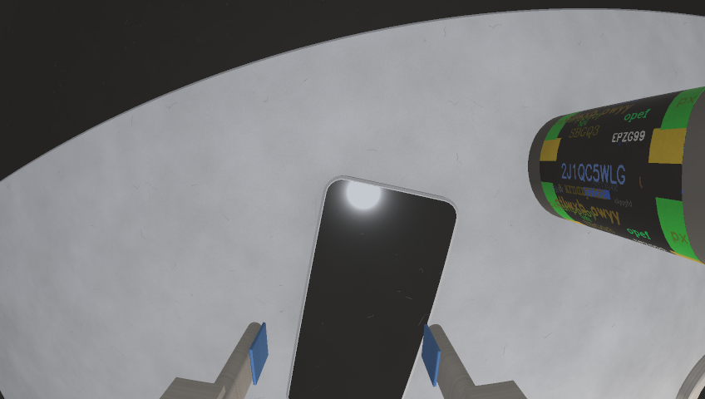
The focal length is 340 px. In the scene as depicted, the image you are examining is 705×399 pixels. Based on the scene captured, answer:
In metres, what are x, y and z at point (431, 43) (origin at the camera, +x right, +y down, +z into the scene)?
(0.045, -0.090, 0.181)

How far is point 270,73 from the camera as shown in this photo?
18.6 cm

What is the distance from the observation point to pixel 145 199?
196mm

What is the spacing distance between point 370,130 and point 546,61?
12.2 centimetres

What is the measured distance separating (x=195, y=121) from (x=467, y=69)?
165 millimetres

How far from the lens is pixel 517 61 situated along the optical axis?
0.180 m

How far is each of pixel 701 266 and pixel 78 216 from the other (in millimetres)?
519

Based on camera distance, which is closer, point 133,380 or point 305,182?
point 305,182

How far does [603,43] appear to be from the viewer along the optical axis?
17.5cm

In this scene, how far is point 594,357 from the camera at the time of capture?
199 mm

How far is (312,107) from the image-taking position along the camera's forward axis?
0.614ft

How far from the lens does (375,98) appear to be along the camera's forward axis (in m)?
0.186

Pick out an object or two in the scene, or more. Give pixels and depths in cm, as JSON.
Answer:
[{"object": "bottle", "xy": [628, 170], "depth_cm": 9.8}, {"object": "phone", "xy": [369, 289], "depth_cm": 18.9}]

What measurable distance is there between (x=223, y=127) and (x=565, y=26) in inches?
9.01

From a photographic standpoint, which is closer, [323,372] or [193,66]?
[323,372]

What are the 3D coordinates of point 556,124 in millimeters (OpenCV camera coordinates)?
(114, -42, 166)

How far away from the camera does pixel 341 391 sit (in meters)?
0.197
